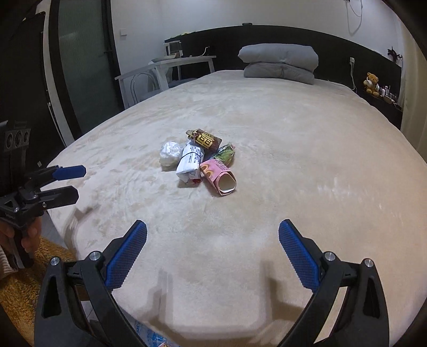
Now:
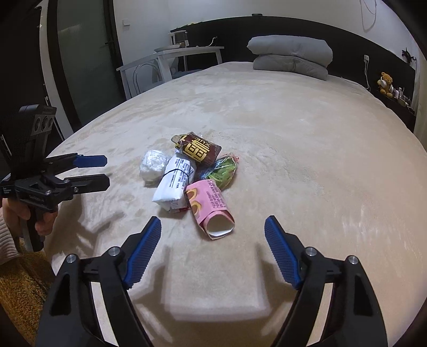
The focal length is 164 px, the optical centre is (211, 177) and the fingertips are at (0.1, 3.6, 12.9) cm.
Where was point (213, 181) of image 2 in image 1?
[218, 159]
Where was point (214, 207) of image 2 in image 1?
[222, 170]
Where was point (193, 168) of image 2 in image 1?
[202, 153]
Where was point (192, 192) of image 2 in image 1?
[205, 166]
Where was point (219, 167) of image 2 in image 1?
[221, 152]
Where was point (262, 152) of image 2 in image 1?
[252, 143]
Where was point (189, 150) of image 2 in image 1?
[200, 139]
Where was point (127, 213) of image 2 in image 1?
[151, 189]
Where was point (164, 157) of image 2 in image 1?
[179, 147]
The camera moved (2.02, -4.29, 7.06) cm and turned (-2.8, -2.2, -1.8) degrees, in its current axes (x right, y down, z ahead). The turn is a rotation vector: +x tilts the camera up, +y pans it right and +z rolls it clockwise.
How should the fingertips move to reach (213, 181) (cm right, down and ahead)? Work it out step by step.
Same point in image 1: (218, 159)
Lens distortion: small
Without the rotation = (218, 159) rotated by (2.8, 2.2, 1.8) degrees = (225, 151)
Disparity in y = 151 - 181 = -30 px
Pixels from centre = 151 - 177 = -26 px
Depth = (focal length * move down - pixels from centre * move ahead) / disparity = (164 * (-4.29) - (-26) * 7.06) / (-30) = (-703.56 - (-183.56)) / (-30) = -520 / (-30) = 17.3 cm
Right of the camera = (x - centre x) * depth / focal length = (213 - 211) * 17.3 / 164 = 0.2 cm
Down from the camera = (y - centre y) * depth / focal length = (181 - 177) * 17.3 / 164 = 0.4 cm
Offset = (right, down, depth) - fingertips = (0.2, 0.4, 17.3) - (0.1, 3.6, 12.9) = (0.1, -3.2, 4.4) cm
Between the fingers? no
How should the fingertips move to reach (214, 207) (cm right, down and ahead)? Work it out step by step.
Same point in image 1: (222, 170)
Lens distortion: small
Without the rotation = (222, 170) rotated by (2.8, 2.2, 1.8) degrees = (229, 162)
Disparity in y = 162 - 207 = -45 px
Pixels from centre = 162 - 177 = -15 px
Depth = (focal length * move down - pixels from centre * move ahead) / disparity = (164 * (-4.29) - (-15) * 7.06) / (-45) = (-703.56 - (-105.9)) / (-45) = -597.66 / (-45) = 13.3 cm
Right of the camera = (x - centre x) * depth / focal length = (214 - 211) * 13.3 / 164 = 0.2 cm
Down from the camera = (y - centre y) * depth / focal length = (207 - 177) * 13.3 / 164 = 2.4 cm
Offset = (right, down, depth) - fingertips = (0.2, 2.4, 13.3) - (0.1, 3.6, 12.9) = (0.1, -1.2, 0.4) cm
Between the fingers? maybe
